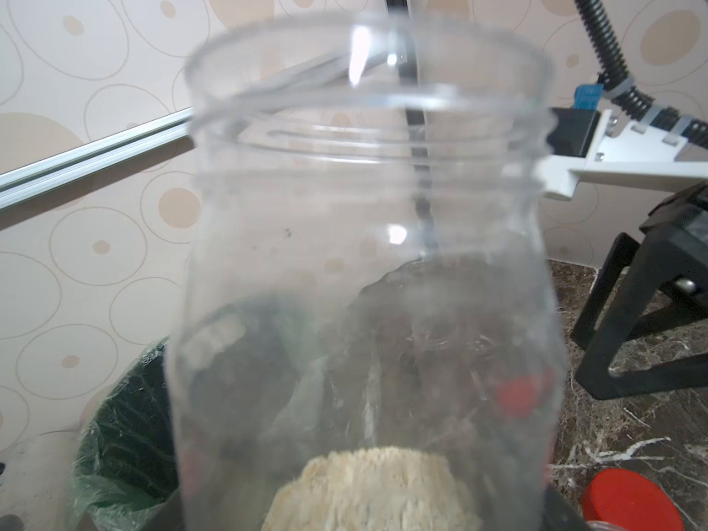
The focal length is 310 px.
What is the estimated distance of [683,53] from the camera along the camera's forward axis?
1.329 ft

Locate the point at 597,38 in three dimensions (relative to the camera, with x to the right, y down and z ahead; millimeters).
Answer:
(136, -119, 167)

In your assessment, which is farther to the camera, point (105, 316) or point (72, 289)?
point (105, 316)

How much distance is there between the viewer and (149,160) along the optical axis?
0.458 m

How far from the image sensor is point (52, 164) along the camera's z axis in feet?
1.216

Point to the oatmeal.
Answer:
[371,497]

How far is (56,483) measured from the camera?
1.052 feet

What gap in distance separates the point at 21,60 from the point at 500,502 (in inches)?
22.73

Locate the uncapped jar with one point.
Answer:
(371, 232)

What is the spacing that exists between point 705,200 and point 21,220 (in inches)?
24.14

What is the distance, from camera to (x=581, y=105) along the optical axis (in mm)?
182

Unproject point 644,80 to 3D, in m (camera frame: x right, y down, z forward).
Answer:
(0.431, -0.257, 0.441)

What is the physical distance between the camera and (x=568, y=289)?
20.93 inches

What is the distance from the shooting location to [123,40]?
0.414 m

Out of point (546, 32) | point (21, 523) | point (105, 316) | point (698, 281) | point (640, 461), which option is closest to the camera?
point (698, 281)

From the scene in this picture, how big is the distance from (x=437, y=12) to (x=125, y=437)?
0.788 metres

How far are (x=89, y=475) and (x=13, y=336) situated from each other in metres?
0.327

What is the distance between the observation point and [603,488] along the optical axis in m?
0.288

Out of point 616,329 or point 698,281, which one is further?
point 616,329
